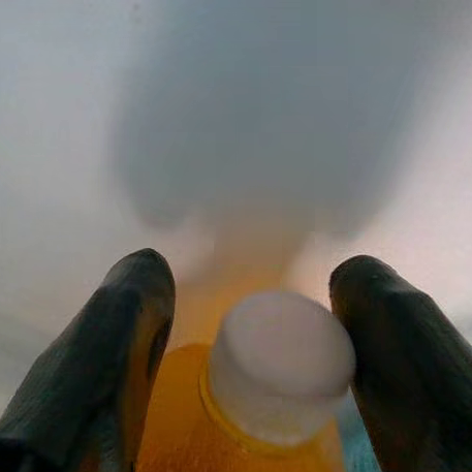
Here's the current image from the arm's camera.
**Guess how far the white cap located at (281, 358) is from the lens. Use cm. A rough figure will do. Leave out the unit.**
8

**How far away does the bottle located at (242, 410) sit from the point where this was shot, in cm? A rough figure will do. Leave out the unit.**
8

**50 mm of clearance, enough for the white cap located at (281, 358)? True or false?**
true

